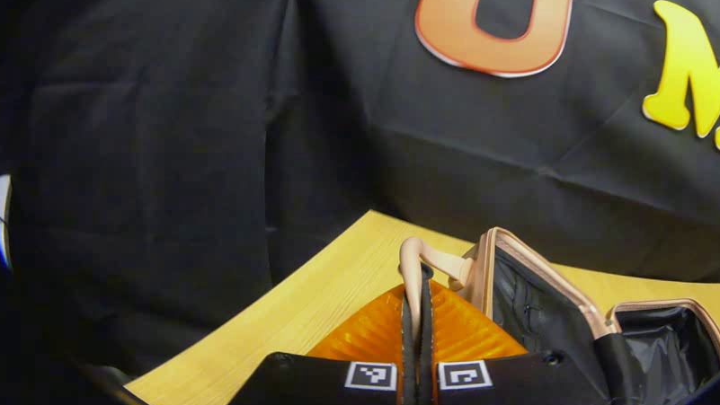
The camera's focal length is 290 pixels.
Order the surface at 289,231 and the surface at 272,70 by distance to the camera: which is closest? surface at 272,70
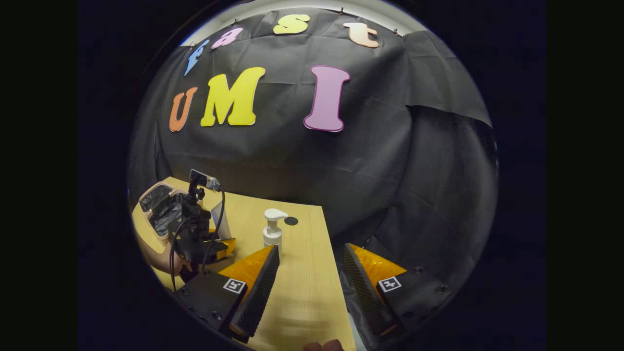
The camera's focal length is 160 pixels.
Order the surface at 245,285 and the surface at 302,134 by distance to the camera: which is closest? surface at 245,285
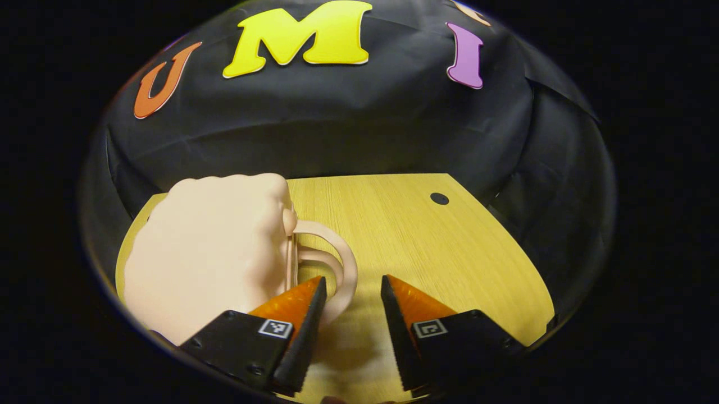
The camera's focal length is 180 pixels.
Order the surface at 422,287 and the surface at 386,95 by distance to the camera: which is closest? surface at 422,287
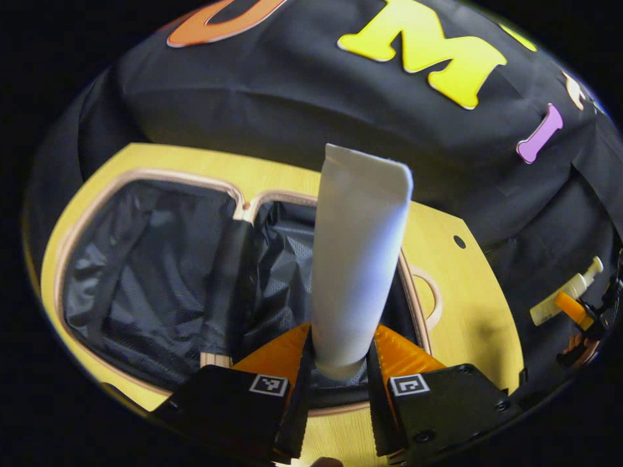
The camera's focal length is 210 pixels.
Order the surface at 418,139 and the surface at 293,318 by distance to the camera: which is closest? surface at 293,318
